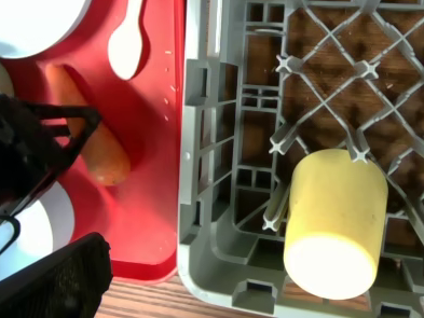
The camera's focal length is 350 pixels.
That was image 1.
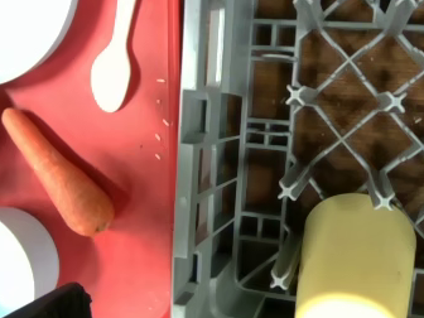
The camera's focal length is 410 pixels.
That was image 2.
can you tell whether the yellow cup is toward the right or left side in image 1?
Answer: Right
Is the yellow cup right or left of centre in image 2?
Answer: Right
